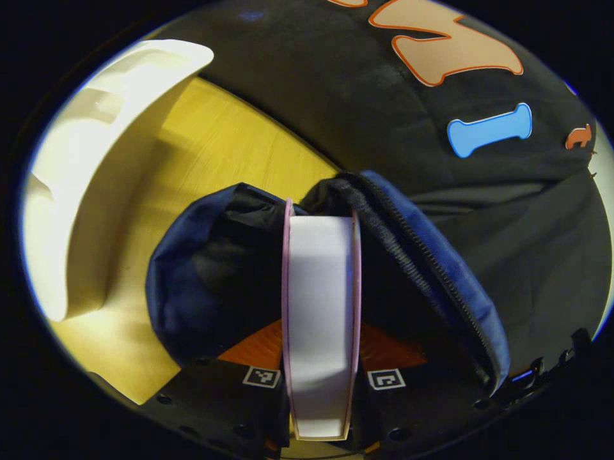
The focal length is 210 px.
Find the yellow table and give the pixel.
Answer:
(216, 146)

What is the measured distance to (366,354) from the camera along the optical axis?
0.074m

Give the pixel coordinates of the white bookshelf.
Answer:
(94, 160)

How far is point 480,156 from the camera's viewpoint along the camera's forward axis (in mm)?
261

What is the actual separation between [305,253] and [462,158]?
39.4 centimetres

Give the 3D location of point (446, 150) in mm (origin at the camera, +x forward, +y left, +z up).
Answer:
(297, -259, 177)

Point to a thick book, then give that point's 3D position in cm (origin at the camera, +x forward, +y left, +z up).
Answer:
(320, 287), at (8.6, -0.5, -2.9)

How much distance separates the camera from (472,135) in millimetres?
243

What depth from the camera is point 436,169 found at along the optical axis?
334mm

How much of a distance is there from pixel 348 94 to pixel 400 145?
15.1 cm

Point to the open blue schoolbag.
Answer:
(184,280)

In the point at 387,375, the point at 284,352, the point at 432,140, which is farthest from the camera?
the point at 432,140

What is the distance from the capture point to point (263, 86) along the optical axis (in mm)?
298

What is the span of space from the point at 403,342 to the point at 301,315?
53 mm

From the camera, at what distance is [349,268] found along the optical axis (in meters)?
0.088

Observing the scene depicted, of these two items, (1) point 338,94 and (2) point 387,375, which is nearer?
(2) point 387,375

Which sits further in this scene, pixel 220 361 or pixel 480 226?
pixel 480 226

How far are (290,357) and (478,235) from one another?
1.532ft

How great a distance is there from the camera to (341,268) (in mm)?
88

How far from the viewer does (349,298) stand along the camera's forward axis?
8.4 cm

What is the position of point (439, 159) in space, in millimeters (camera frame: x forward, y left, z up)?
(317, -252, 160)
